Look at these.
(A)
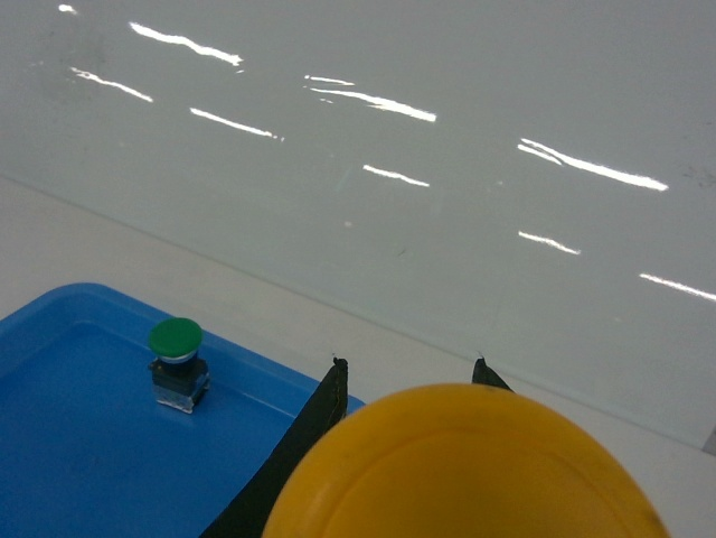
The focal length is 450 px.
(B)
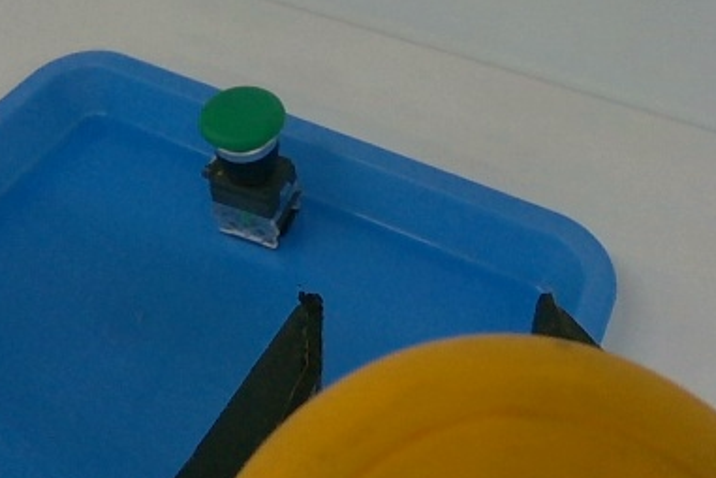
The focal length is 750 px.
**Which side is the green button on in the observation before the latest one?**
Left.

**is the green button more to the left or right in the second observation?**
Left.

